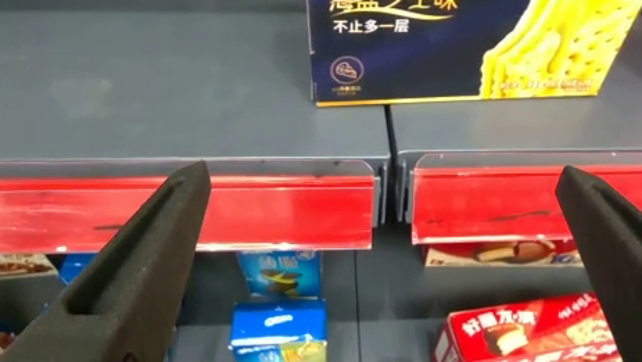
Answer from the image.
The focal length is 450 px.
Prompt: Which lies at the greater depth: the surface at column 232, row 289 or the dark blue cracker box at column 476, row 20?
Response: surface at column 232, row 289

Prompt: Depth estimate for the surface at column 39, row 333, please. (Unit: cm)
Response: 7.3

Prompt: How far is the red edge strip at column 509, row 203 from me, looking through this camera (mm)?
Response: 215

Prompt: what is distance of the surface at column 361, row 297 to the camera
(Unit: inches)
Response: 23.3

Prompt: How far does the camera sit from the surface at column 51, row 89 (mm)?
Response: 267

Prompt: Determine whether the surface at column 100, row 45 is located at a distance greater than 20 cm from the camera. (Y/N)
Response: Y

